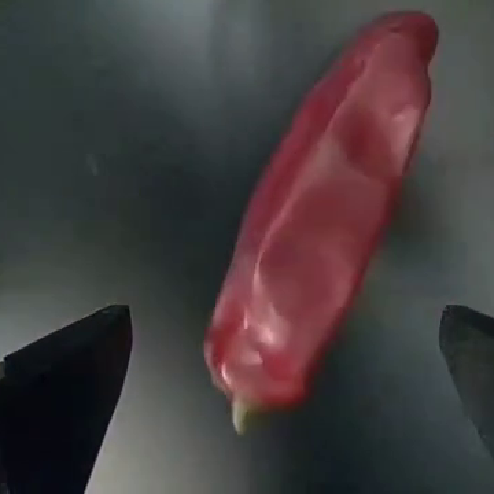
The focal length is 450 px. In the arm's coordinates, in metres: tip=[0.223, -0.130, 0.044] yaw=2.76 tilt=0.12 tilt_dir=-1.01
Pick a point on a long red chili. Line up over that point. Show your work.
Long red chili: pixel (317, 218)
Going straight down, the gripper lands at: (293, 306)
Offset right in the image ~ 0.006 m
Offset up in the image ~ 0.024 m
Image right, in the arm's axes = (cos(yaw), sin(yaw)) = (cos(2.76), sin(2.76)) = (-0.928, 0.372)
Image up, in the arm's axes = (-sin(yaw), cos(yaw)) = (-0.372, -0.928)
Move = offset right * image right + offset up * image up = 0.006 * (-0.928, 0.372) + 0.024 * (-0.372, -0.928) = (-0.014, -0.020) m
Target = tip + move = (0.223, -0.130) + (-0.014, -0.020) = (0.209, -0.150) m
Length of the move = sqrt((-0.014)**2 + (-0.020)**2) = 0.024 m
Lined up before moving (within 0.02 m)? 0.024 >= 0.02, so no
